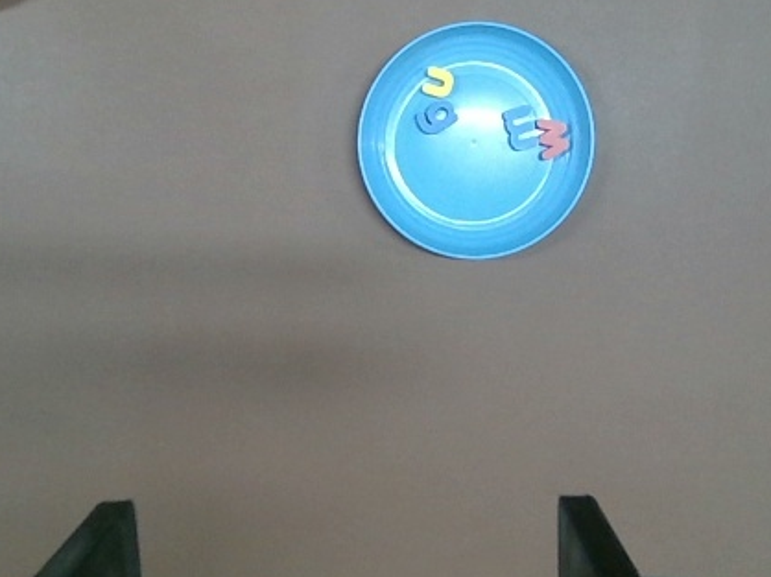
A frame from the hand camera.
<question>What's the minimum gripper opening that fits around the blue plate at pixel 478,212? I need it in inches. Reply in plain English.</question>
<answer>The blue plate at pixel 478,212: about 7.9 inches.</answer>
